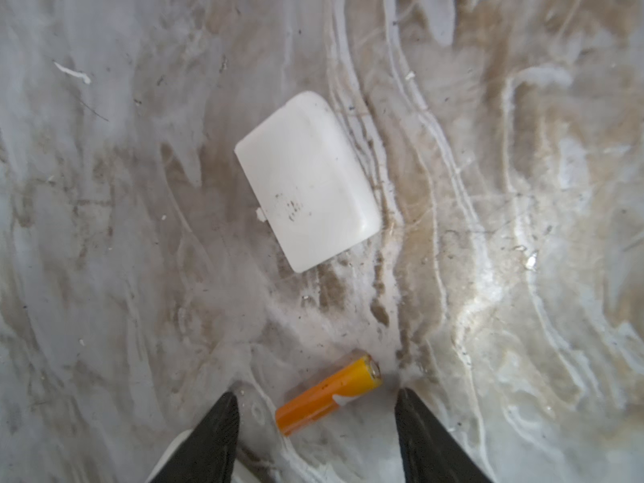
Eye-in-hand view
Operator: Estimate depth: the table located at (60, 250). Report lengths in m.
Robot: roughly 0.121 meters
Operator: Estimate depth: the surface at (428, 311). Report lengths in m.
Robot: roughly 0.093 meters
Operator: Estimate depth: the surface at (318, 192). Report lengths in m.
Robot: roughly 0.089 meters
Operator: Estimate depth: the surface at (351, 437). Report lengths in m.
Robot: roughly 0.104 meters
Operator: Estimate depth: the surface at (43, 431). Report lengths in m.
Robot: roughly 0.139 meters
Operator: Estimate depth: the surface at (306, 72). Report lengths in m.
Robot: roughly 0.091 meters
